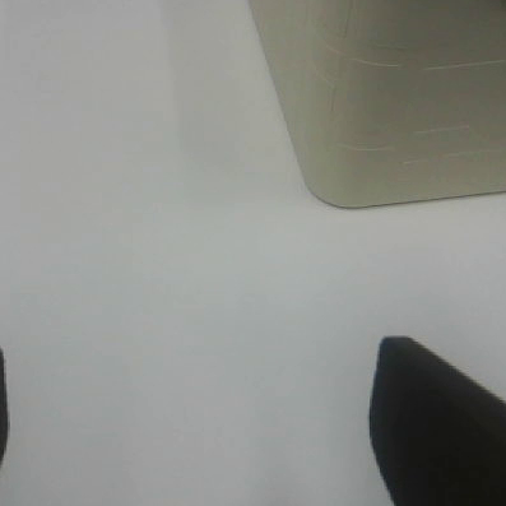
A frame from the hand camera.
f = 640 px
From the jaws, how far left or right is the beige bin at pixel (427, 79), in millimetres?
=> About 136 mm to the right.
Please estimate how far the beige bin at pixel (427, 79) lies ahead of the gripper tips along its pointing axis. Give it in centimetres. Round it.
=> About 24 cm, forward only.
